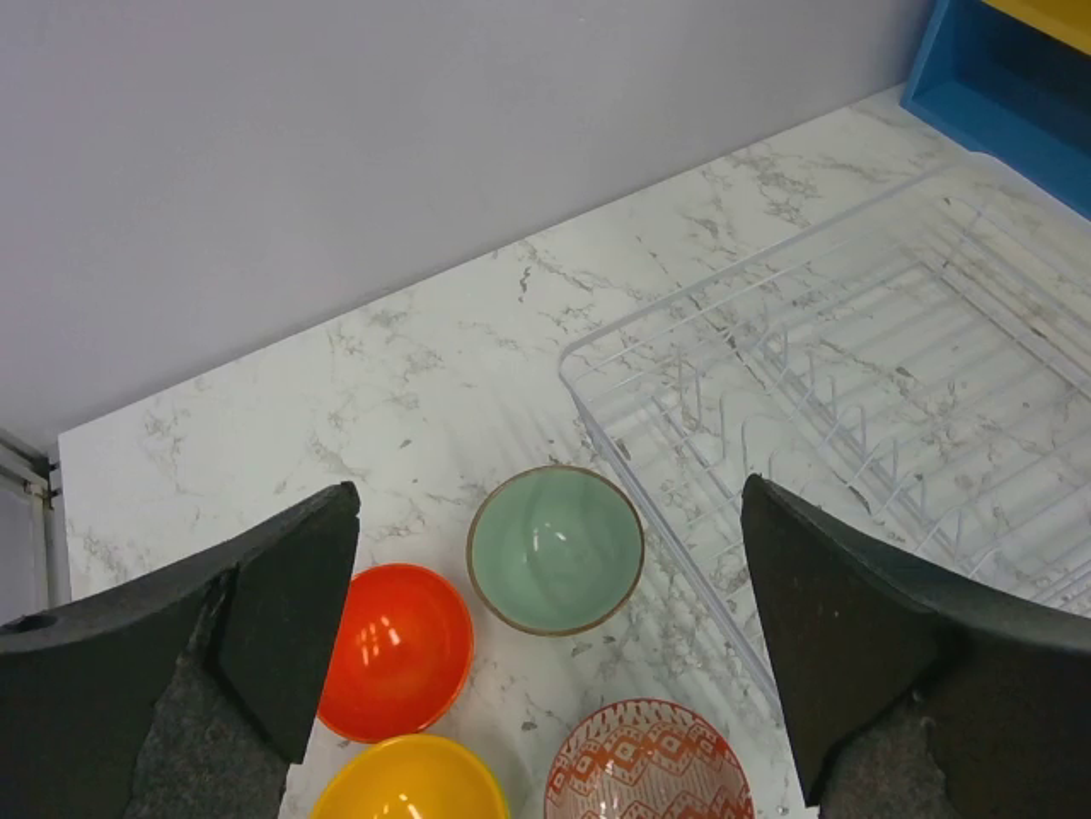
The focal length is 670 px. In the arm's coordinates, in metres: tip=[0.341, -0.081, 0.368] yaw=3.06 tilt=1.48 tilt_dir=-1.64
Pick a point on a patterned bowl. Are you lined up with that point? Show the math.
Patterned bowl: at (641, 758)
Going straight down, the gripper lands at: (609, 728)
Gap right in the picture ≈ 0.019 m
Gap up in the picture ≈ -0.014 m
Picture right, in the arm's axes = (cos(yaw), sin(yaw)) = (cos(3.06), sin(3.06)) = (-0.997, 0.082)
Picture up, in the arm's axes = (-sin(yaw), cos(yaw)) = (-0.082, -0.997)
Move = gap right · picture right + gap up · picture up = 0.019 · (-0.997, 0.082) + (-0.014) · (-0.082, -0.997) = (-0.018, 0.016) m
Target = tip + move = (0.341, -0.081) + (-0.018, 0.016) = (0.323, -0.065) m
Distance to move = √((-0.018)² + 0.016²) = 0.024 m
Lined up (within 0.02 m)? 0.024 ≥ 0.02, so no
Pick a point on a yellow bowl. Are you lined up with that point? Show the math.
Yellow bowl: at (418, 775)
Going straight down, the gripper lands at: (609, 728)
Gap right in the picture ≈ -0.112 m
Gap up in the picture ≈ -0.026 m
Picture right, in the arm's axes = (cos(yaw), sin(yaw)) = (cos(3.06), sin(3.06)) = (-0.997, 0.082)
Picture up, in the arm's axes = (-sin(yaw), cos(yaw)) = (-0.082, -0.997)
Move = gap right · picture right + gap up · picture up = -0.112 · (-0.997, 0.082) + (-0.026) · (-0.082, -0.997) = (0.114, 0.017) m
Target = tip + move = (0.341, -0.081) + (0.114, 0.017) = (0.455, -0.064) m
Distance to move = √(0.114² + 0.017²) = 0.115 m
Lined up (within 0.02 m)? 0.115 ≥ 0.02, so no
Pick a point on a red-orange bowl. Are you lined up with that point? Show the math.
Red-orange bowl: at (403, 649)
Going straight down, the gripper lands at: (609, 728)
Gap right in the picture ≈ -0.140 m
Gap up in the picture ≈ 0.054 m
Picture right, in the arm's axes = (cos(yaw), sin(yaw)) = (cos(3.06), sin(3.06)) = (-0.997, 0.082)
Picture up, in the arm's axes = (-sin(yaw), cos(yaw)) = (-0.082, -0.997)
Move = gap right · picture right + gap up · picture up = -0.140 · (-0.997, 0.082) + 0.054 · (-0.082, -0.997) = (0.135, -0.065) m
Target = tip + move = (0.341, -0.081) + (0.135, -0.065) = (0.476, -0.146) m
Distance to move = √(0.135² + (-0.065)²) = 0.150 m
Lined up (within 0.02 m)? 0.150 ≥ 0.02, so no
